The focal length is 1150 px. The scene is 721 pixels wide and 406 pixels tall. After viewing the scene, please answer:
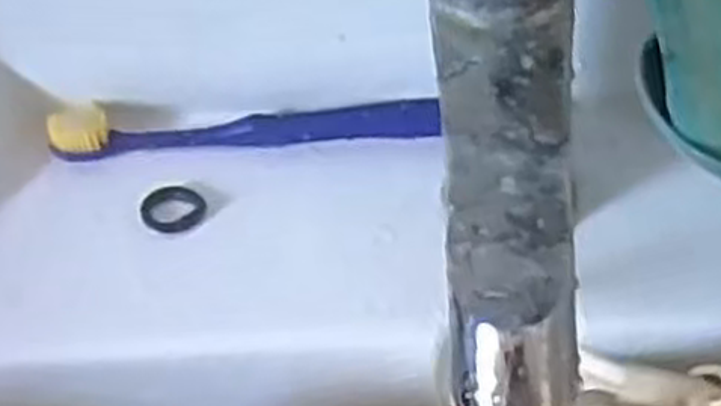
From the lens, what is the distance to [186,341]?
42.7 cm

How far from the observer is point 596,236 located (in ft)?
1.37

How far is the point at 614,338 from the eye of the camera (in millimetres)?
403

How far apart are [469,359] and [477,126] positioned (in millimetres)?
60

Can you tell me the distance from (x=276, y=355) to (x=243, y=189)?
0.06 metres

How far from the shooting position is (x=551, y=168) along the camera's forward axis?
0.28 m

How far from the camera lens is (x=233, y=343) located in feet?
1.40

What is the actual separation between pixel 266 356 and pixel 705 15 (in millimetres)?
198

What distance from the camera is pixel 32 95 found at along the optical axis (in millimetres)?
436

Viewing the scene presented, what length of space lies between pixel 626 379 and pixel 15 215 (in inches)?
9.28

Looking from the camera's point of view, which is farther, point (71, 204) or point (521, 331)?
point (71, 204)

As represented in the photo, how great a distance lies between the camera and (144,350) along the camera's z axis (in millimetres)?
425

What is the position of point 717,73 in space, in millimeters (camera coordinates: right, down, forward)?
(105, -38, 328)

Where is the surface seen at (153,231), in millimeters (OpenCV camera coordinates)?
(-72, 10, 432)

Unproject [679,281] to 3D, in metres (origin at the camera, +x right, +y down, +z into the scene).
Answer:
(0.115, 0.029, 0.407)

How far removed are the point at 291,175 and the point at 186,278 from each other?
2.04 inches

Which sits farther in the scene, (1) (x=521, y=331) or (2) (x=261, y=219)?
(2) (x=261, y=219)

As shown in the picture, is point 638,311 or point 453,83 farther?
point 638,311

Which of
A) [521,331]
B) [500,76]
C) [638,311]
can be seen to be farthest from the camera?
[638,311]

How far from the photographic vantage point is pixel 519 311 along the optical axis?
25.8 centimetres

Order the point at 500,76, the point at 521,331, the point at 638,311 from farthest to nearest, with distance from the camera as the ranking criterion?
the point at 638,311, the point at 500,76, the point at 521,331

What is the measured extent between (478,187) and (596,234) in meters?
0.15

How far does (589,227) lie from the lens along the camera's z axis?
16.51 inches
